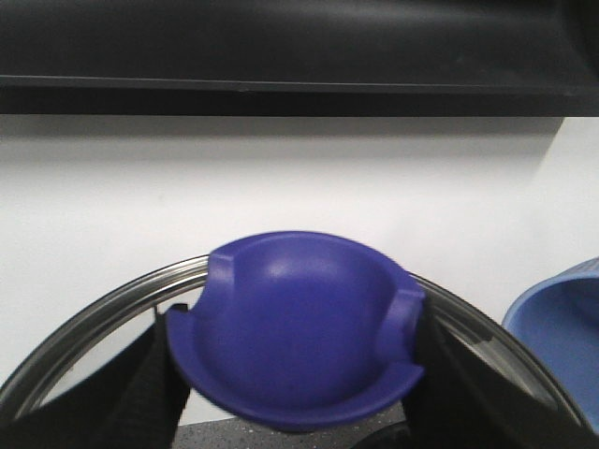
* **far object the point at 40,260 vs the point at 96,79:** point at 40,260
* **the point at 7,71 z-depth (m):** 0.252
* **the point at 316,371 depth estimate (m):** 0.107
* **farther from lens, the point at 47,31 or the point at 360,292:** point at 47,31
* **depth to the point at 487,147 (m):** 0.425
